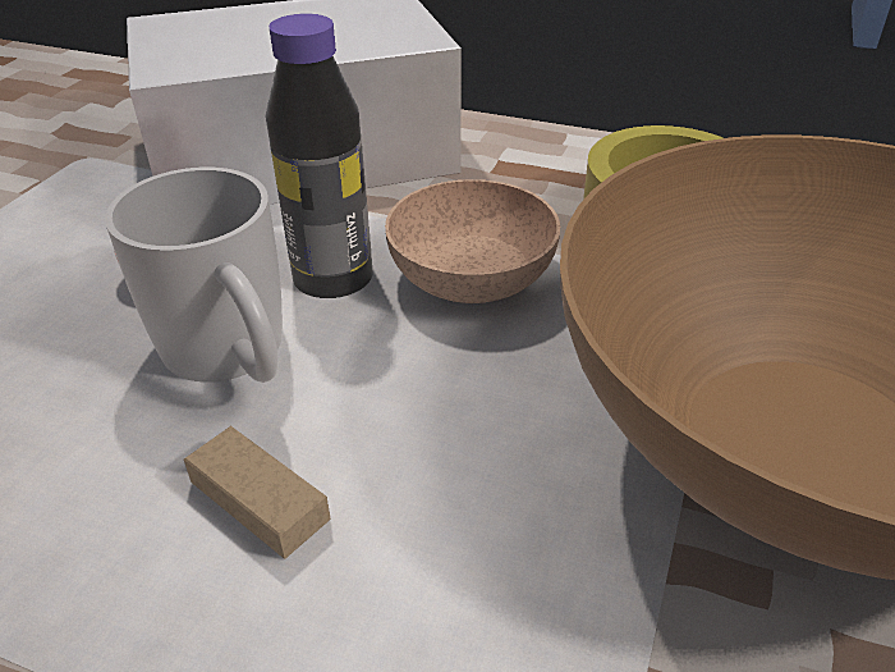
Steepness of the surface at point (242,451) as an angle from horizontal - 0°
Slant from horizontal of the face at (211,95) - 90°
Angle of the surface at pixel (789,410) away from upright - 90°
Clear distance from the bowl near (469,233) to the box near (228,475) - 12.4 centimetres
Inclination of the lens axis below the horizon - 40°
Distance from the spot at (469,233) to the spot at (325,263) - 9.7 centimetres
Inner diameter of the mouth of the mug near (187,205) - 6.7 centimetres
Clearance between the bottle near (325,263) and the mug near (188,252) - 1.9 centimetres
